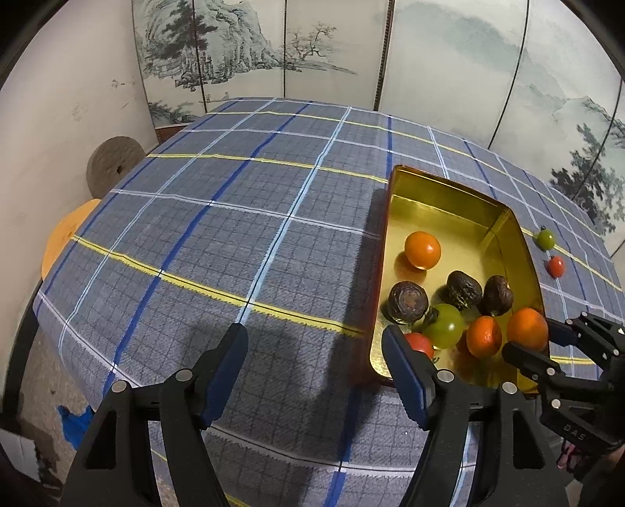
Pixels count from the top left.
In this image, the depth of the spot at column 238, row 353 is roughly 95 millimetres.
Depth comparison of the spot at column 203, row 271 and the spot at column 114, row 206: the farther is the spot at column 114, row 206.
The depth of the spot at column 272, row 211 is 263 millimetres.
